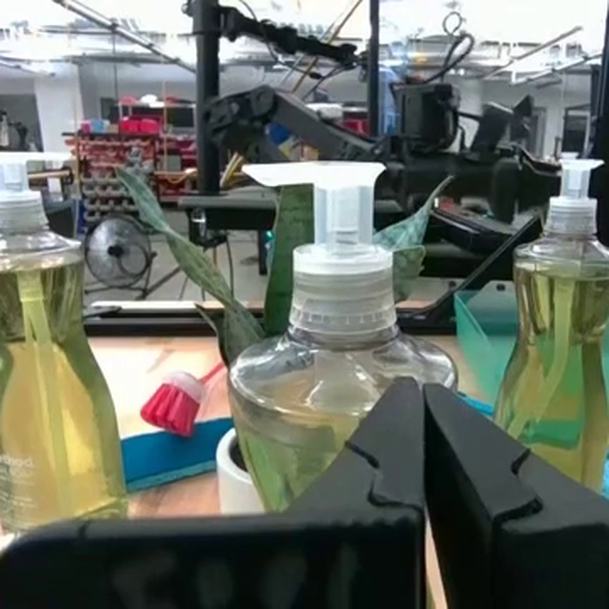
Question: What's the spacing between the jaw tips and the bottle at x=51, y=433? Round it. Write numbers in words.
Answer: thirty centimetres

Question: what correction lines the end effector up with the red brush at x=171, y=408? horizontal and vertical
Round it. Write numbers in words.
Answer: left eighteen centimetres, then down eighteen centimetres

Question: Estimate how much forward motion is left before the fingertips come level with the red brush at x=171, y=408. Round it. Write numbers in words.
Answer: thirty centimetres

